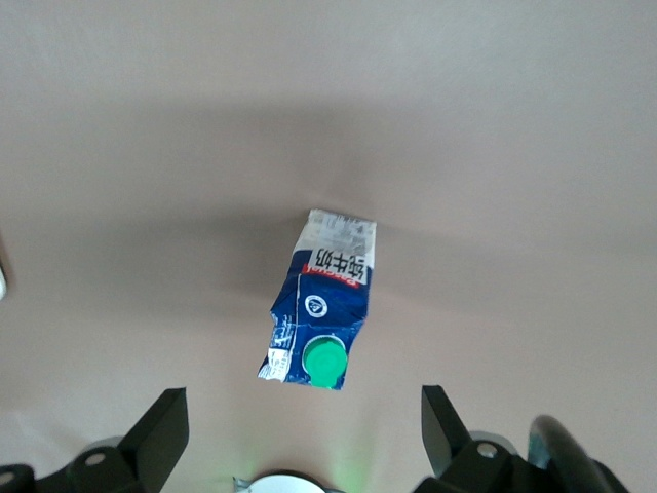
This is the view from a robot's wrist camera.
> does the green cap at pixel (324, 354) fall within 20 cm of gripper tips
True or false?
true
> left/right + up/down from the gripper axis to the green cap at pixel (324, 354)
right by 0.8 cm; down by 2.8 cm
